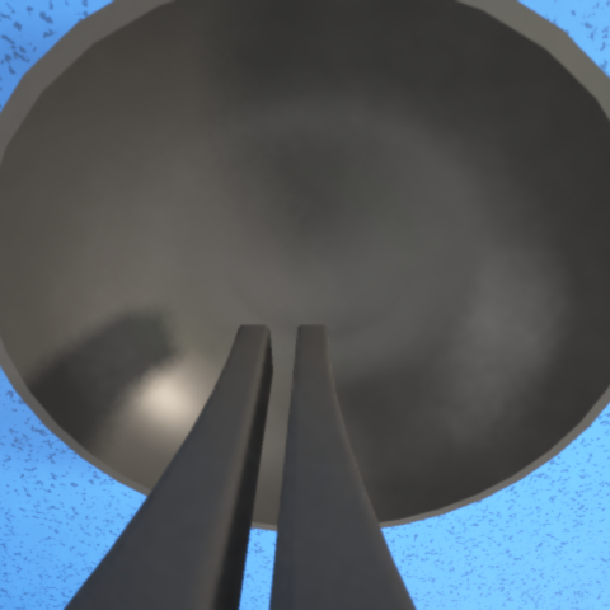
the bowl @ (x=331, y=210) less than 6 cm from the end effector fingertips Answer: yes
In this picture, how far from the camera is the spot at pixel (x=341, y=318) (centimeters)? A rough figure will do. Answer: The depth is 14 cm.
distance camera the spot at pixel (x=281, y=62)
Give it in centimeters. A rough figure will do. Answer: Looks like 9 cm.
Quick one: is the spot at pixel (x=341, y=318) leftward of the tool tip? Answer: no
